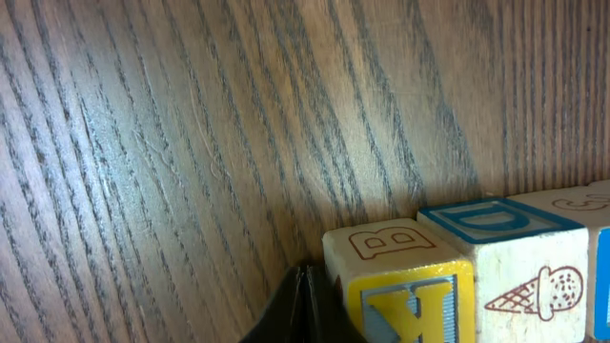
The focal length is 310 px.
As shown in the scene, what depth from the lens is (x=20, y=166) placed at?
8.5 centimetres

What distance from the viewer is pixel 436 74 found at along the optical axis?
3.61 inches

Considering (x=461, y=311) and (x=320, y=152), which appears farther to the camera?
(x=320, y=152)

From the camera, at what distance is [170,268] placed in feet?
0.308

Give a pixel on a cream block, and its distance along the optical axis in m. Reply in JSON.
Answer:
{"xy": [382, 245], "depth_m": 0.082}

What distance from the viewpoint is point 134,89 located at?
3.34 inches

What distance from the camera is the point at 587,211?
0.263ft

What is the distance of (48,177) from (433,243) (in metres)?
0.107

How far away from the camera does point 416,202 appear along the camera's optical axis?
3.84 inches

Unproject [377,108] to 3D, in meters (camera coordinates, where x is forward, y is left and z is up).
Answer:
(0.092, -0.022, 0.018)

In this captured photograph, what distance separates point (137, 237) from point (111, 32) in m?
0.058

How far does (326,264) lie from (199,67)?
0.223ft

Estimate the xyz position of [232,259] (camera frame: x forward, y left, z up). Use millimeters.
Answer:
(95, 22, -28)

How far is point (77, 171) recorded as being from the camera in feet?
0.285

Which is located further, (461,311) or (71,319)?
(71,319)

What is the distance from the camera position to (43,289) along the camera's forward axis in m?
0.091

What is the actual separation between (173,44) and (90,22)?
0.072 feet
